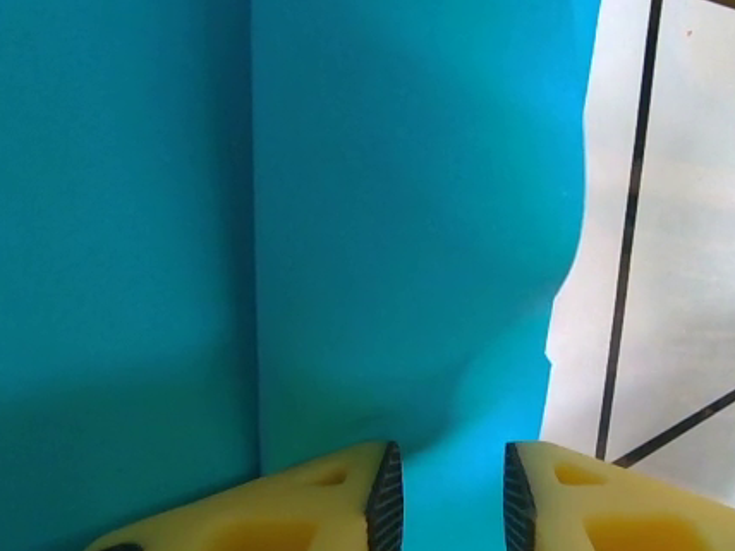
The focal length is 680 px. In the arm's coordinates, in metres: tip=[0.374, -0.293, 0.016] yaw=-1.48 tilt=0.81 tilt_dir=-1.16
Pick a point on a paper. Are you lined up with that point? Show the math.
Paper: at (376, 151)
Where the gripper would land if lowered vertically: (425, 455)
Error right in the picture ≈ -0.008 m
Error up in the picture ≈ 0.045 m
Picture right, in the arm's axes = (cos(yaw), sin(yaw)) = (cos(-1.48), sin(-1.48)) = (0.091, -0.996)
Picture up, in the arm's axes = (-sin(yaw), cos(yaw)) = (0.996, 0.091)
Move = error right × picture right + error up × picture up = -0.008 × (0.091, -0.996) + 0.045 × (0.996, 0.091) = (0.044, 0.012) m
New position = tip + move = (0.374, -0.293) + (0.044, 0.012) = (0.418, -0.281) m
Length of the move = √(0.044² + 0.012²) = 0.046 m
Lined up (within 0.02 m)? 0.046 ≥ 0.02, so no
